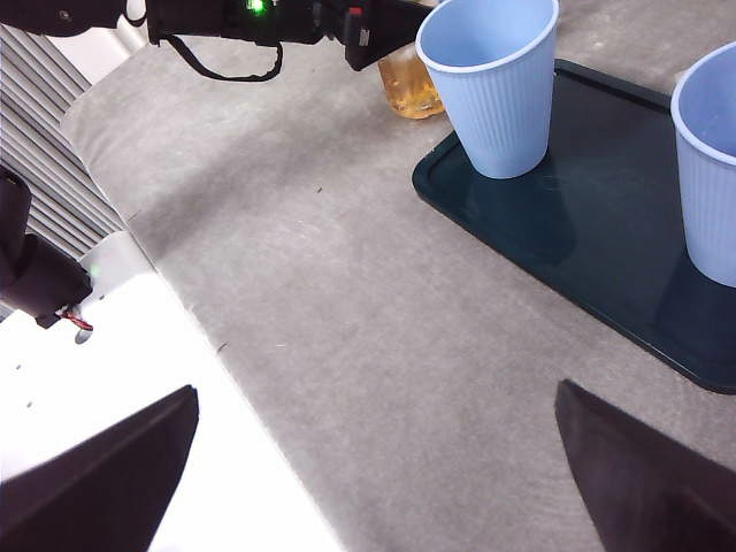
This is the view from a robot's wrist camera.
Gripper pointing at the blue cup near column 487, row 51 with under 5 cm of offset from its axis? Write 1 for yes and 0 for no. 0
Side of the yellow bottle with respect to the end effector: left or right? right
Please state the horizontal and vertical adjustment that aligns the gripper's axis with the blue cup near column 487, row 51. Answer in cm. right 7.5, up 8.6
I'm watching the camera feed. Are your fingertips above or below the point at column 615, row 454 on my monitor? above
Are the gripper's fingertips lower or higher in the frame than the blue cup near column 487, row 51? lower
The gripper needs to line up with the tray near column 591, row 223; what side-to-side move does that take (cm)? right 13.8
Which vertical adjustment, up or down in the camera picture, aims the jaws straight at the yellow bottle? up
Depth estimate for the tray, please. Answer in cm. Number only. 33.5
